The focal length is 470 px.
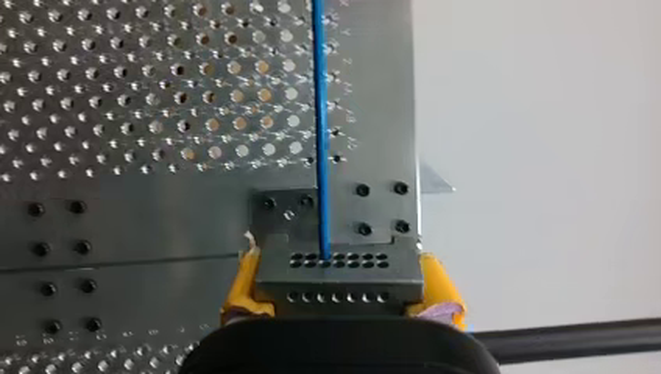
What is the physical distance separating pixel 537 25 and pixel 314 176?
21.5cm

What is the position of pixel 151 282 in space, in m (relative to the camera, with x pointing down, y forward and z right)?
(0.063, 0.359, -0.137)

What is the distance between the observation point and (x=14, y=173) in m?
0.343

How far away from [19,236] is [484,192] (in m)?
0.362

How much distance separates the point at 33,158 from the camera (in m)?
0.342

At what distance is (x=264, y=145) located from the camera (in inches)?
13.79

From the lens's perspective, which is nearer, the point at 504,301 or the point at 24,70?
the point at 24,70

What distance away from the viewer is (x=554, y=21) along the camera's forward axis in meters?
0.375

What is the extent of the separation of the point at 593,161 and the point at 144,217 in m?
0.364

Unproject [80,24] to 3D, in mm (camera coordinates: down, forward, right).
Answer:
(-124, 332, -178)

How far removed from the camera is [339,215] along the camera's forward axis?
1.182ft

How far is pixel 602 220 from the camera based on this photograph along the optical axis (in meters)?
0.404

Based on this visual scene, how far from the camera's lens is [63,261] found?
0.353 m

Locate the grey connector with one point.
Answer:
(339, 265)

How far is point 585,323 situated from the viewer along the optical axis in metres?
0.423

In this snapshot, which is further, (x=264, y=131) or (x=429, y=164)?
(x=429, y=164)

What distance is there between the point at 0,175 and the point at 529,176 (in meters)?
0.409
